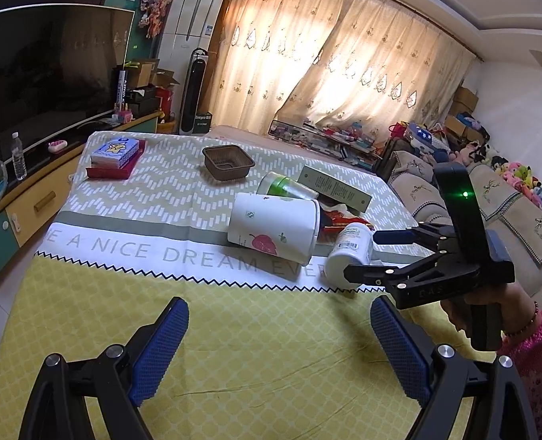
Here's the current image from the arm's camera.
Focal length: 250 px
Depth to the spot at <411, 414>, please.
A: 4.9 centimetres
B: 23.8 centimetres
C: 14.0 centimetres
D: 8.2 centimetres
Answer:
C
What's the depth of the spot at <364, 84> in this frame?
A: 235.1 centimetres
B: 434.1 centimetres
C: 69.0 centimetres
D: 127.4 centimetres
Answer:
A
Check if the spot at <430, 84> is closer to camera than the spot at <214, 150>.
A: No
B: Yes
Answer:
A
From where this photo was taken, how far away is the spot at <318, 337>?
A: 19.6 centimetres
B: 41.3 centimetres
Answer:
A
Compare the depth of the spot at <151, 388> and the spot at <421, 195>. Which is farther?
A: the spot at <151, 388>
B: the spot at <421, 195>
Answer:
B
